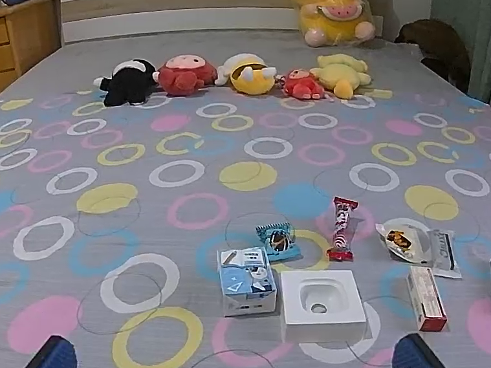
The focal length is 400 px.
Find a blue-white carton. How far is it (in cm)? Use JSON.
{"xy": [248, 288], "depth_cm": 46.3}
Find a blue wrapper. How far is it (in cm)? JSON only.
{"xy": [277, 240], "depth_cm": 57.0}
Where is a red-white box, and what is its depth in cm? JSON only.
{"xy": [427, 298], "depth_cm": 46.2}
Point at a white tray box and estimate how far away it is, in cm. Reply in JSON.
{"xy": [323, 304], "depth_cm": 48.6}
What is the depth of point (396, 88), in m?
1.198
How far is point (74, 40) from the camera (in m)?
1.957
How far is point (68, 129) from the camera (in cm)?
97.7
